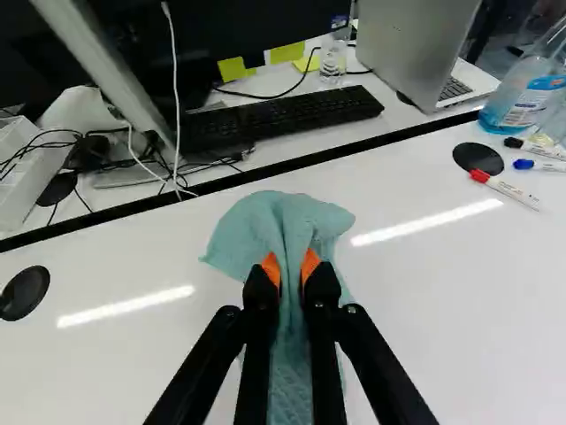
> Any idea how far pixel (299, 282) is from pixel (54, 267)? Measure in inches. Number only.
18.0
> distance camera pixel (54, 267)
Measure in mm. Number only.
345
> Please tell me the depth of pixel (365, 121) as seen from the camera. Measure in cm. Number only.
46.9
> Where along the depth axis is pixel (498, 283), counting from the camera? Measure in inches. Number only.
11.2
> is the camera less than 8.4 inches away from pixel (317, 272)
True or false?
true
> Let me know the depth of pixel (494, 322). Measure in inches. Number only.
10.2
